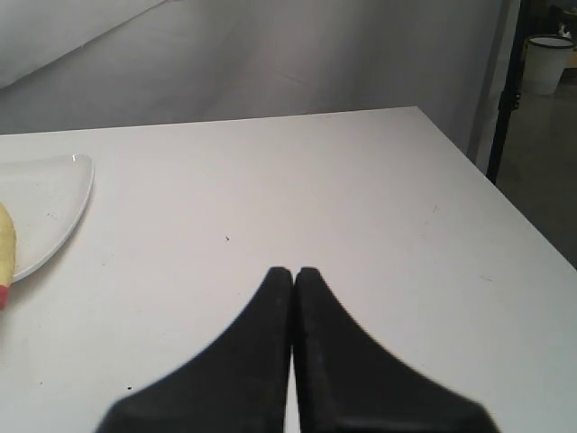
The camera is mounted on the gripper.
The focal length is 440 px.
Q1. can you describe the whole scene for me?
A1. a dark, pointed gripper reaches in from the bottom over a white table that's mostly bare. at the left edge there's part of a white plate with a yellow item that has a bit of red at its end. behind the table is a plain grey backdrop, with a dark pole and a white bucket-like container off to the upper right.

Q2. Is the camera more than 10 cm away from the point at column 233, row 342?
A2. No

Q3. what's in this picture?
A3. a mostly empty white tabletop with part of a white plate and a yellow object at the left edge, and a dark gripper poking in from the bottom.

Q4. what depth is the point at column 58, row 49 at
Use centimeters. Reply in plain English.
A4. Depth: 77.9 cm.

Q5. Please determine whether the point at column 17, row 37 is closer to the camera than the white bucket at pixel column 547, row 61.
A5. Yes

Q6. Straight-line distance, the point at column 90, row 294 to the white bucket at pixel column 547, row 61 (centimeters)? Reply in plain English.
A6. Approximately 296.0 cm.

